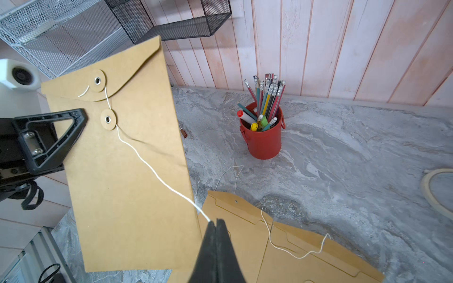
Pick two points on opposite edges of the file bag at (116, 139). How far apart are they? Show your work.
Physical span ≈ 22.7 cm
Edges: (100, 61), (144, 269)
Span in the image = √((144 − 100)² + (269 − 61)²) = 213 px
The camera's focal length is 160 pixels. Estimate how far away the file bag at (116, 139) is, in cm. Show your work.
Distance = focal length × physical span ÷ span in the image = 160 × 22.7 ÷ 213 = 17.1 cm
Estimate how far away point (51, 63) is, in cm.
46.3
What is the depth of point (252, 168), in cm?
43.4
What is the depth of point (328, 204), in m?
0.334
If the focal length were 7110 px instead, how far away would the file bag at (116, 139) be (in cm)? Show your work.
Distance = focal length × physical span ÷ span in the image = 7110 × 22.7 ÷ 213 = 757.7 cm
